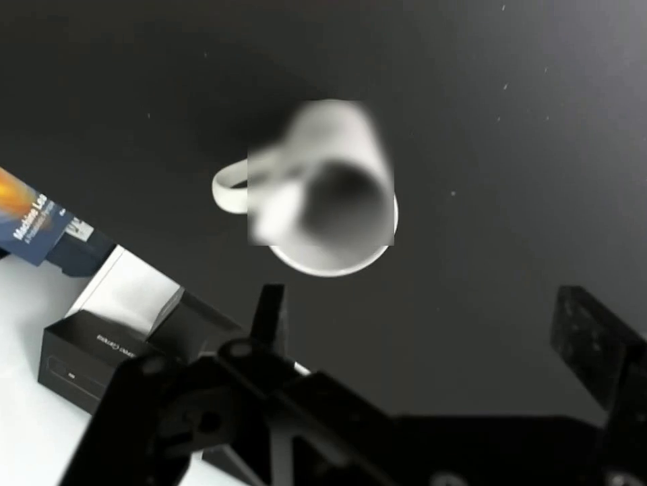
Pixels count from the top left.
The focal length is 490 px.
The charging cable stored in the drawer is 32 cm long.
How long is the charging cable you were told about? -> 32 cm
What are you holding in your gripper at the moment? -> Nothing
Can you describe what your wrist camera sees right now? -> I see a white mug with a handle on a dark surface, with a blurred patch covering part of it. At the left there are some boxes and a blue and orange printed item beside a white area. My black gripper shows along the bottom of the view.
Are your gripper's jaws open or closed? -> Open
Is distance camera to the cup located at column 327, row 267 smaller than 32 in? -> Yes.
